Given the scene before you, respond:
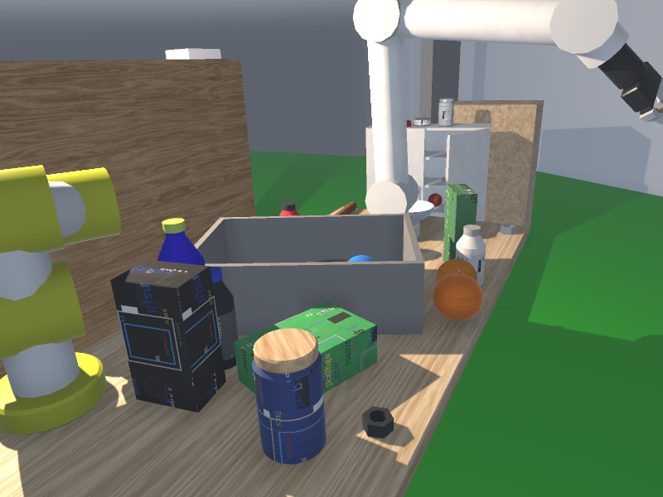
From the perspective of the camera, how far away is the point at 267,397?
48.9 cm

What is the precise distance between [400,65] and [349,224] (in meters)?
0.38

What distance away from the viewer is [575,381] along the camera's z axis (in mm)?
1616

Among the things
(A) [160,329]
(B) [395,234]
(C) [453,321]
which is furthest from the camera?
(B) [395,234]

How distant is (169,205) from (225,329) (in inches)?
29.19

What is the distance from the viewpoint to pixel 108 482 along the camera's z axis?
0.51m

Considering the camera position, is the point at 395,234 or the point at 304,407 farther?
the point at 395,234

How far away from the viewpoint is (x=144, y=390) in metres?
0.62

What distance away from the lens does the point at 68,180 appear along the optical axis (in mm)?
665

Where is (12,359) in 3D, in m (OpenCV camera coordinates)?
(-0.376, 0.131, 0.572)

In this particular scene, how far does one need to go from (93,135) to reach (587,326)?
1.86 meters

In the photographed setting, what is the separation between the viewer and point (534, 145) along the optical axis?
265.0cm

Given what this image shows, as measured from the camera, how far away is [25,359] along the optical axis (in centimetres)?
57.2

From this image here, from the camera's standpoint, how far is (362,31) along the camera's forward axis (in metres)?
1.02

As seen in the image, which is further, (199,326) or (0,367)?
(0,367)

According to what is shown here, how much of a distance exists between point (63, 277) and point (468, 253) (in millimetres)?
649

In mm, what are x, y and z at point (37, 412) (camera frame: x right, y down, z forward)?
(-345, 192, 570)

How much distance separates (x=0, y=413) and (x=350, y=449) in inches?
16.25

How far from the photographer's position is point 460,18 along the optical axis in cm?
92.2

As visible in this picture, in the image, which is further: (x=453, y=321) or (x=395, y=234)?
(x=395, y=234)

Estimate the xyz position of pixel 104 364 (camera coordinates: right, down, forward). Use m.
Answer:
(-0.334, 0.171, 0.714)

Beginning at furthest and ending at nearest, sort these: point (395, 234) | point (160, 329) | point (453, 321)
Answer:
point (395, 234), point (453, 321), point (160, 329)
